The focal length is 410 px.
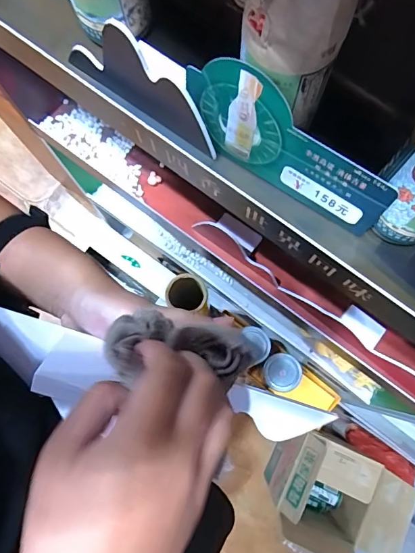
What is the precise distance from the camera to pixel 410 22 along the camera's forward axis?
295mm

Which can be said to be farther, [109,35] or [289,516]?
[289,516]

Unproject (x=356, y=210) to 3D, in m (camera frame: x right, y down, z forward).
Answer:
(0.130, -0.058, 0.350)

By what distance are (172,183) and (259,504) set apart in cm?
112.7

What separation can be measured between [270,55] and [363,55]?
0.12 metres

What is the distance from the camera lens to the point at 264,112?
1.057ft

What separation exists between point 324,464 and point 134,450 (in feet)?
3.21

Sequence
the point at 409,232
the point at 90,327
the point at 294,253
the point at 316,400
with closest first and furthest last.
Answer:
the point at 90,327 → the point at 409,232 → the point at 294,253 → the point at 316,400

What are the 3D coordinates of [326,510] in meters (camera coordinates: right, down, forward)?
(0.342, 0.674, 1.153)

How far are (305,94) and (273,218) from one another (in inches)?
4.24

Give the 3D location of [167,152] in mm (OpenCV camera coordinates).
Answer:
(-39, -124, 415)

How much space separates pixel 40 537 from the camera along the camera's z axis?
0.19 meters

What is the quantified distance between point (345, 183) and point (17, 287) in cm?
28.3

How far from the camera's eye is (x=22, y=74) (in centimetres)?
65.8

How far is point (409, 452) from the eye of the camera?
125.2 cm

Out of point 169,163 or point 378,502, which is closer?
point 169,163

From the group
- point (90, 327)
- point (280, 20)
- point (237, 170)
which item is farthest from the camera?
point (237, 170)

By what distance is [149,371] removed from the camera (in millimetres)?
240

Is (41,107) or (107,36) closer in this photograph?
(107,36)

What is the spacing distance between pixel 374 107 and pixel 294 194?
0.11 meters

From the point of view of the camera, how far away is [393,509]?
0.96 metres

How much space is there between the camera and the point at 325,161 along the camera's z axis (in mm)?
324

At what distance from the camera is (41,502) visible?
0.20 meters
